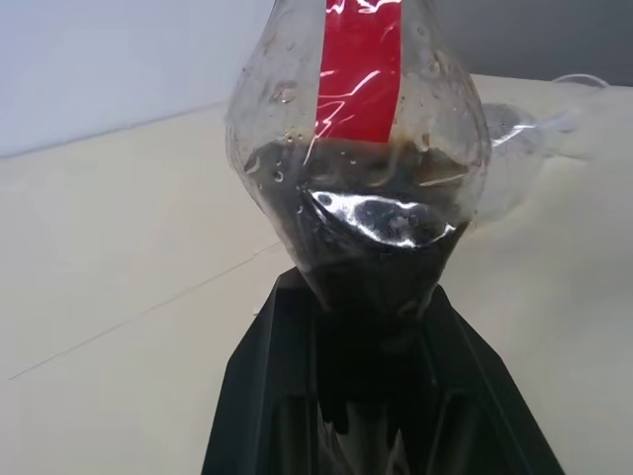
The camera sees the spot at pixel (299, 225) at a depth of 6.2 cm.
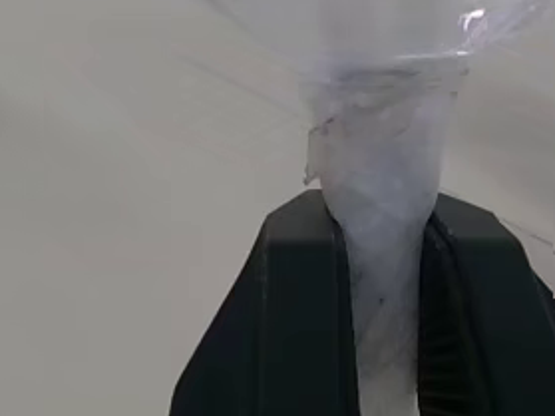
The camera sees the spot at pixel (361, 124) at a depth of 8.1 cm.
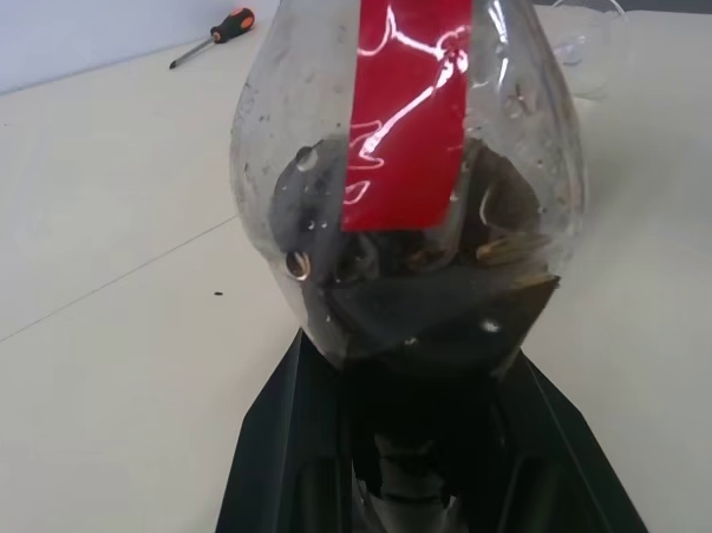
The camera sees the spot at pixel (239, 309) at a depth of 19.7 cm.
